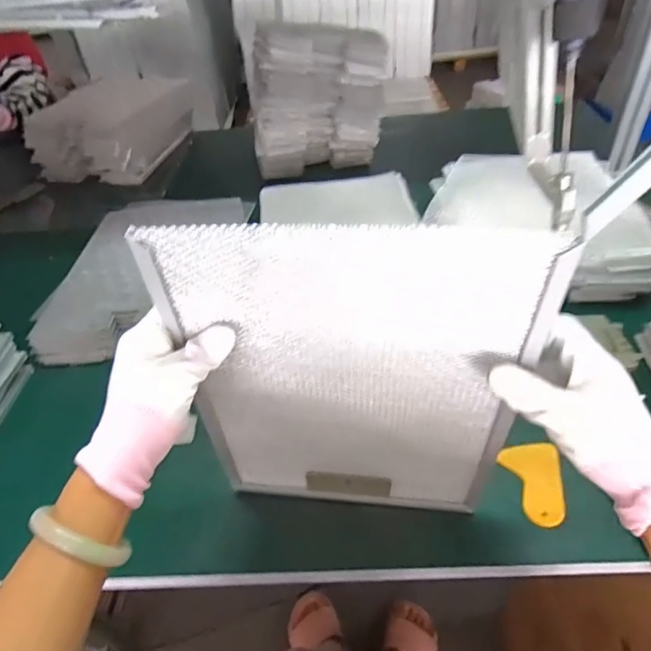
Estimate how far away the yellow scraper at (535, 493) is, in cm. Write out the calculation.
Edge pixels: (541, 442), (541, 527)
True size ≈ 8.8 cm
Apparent size = 527 − 442 = 85 px
Focal length ≈ 490 px
Distance = focal length × true size ÷ apparent size = 490 × 8.8 ÷ 85 = 50.7 cm
